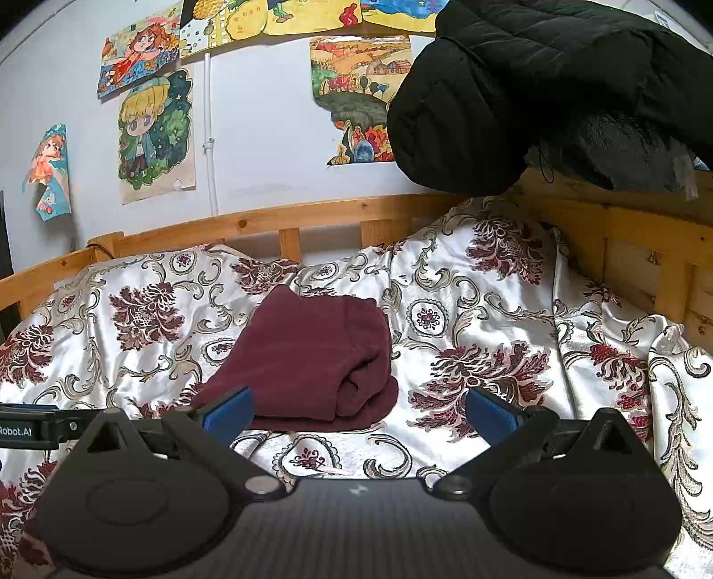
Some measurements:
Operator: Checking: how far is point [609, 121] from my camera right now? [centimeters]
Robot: roughly 27.3 centimetres
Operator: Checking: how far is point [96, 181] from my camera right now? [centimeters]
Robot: roughly 70.5 centimetres
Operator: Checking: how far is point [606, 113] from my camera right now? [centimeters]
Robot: roughly 26.5 centimetres
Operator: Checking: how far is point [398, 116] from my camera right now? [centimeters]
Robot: roughly 49.5 centimetres
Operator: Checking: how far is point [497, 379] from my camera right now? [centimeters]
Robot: roughly 34.5 centimetres
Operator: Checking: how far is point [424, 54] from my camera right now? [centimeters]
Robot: roughly 44.7 centimetres
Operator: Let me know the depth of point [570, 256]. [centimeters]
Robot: roughly 51.5 centimetres
